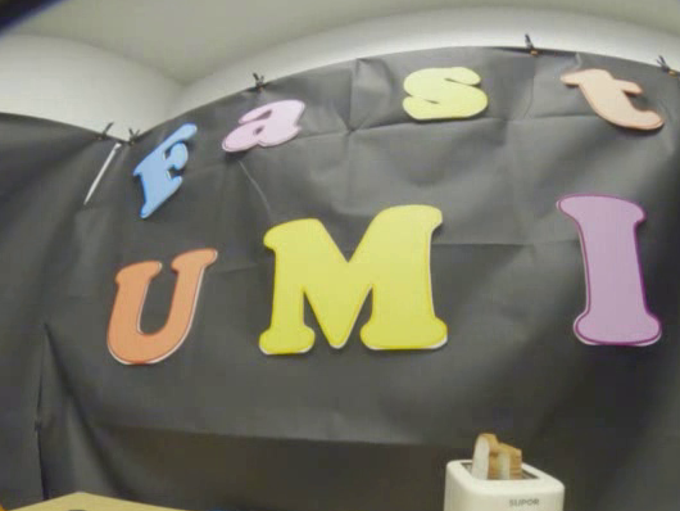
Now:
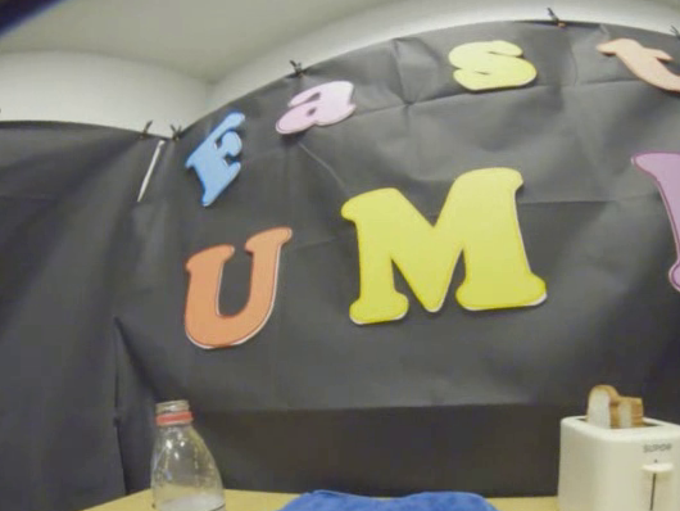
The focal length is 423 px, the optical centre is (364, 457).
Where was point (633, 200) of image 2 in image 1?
[550, 245]
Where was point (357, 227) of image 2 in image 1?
[276, 257]
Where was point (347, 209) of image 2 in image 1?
[269, 237]
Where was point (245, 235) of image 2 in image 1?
[174, 253]
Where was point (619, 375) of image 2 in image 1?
[510, 422]
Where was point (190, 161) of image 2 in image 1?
[138, 169]
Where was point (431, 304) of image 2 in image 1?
[336, 341]
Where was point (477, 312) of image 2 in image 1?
[379, 351]
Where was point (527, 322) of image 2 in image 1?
[426, 365]
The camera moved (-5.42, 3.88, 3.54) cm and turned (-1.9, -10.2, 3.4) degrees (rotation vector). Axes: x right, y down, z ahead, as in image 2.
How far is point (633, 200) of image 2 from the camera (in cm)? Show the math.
Same point in image 1: (550, 245)
Lens distortion: too large to triangulate
Estimated depth ~ 48.6 cm
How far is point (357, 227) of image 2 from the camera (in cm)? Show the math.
Same point in image 1: (276, 257)
Lens distortion: too large to triangulate
Estimated depth ~ 74.5 cm
